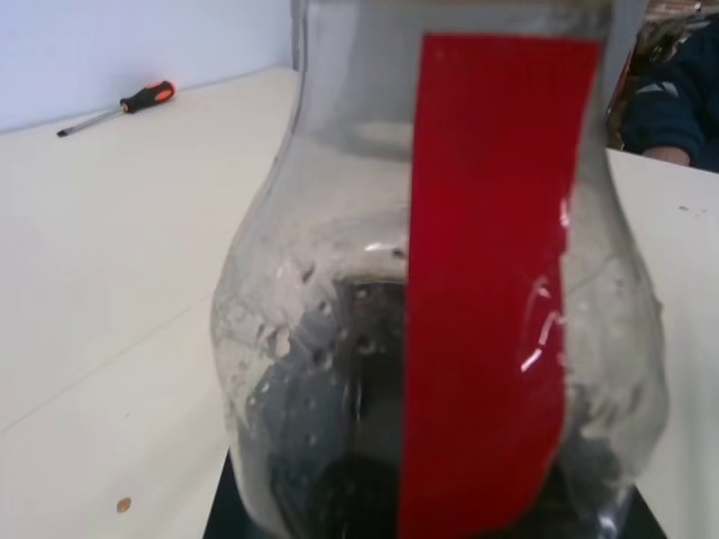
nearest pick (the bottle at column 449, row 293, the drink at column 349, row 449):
The drink
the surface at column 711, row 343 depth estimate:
11.0 in
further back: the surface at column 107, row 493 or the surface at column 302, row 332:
The surface at column 107, row 493
